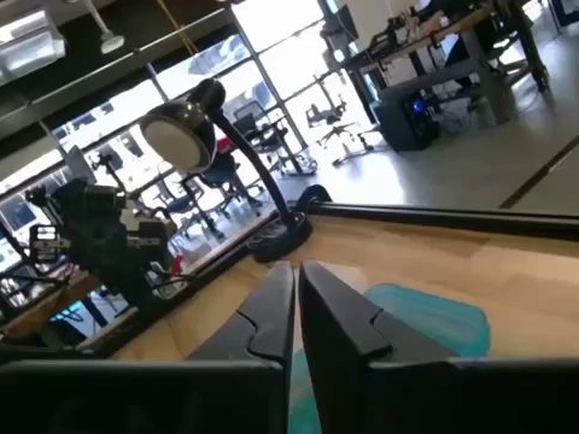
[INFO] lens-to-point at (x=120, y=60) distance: 3.79m
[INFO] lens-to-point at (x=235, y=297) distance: 0.62m
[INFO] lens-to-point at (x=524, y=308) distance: 0.33m
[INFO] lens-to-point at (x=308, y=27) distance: 4.06m
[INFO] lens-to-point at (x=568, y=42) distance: 3.91m
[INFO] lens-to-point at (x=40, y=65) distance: 3.49m
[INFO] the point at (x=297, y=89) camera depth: 4.17m
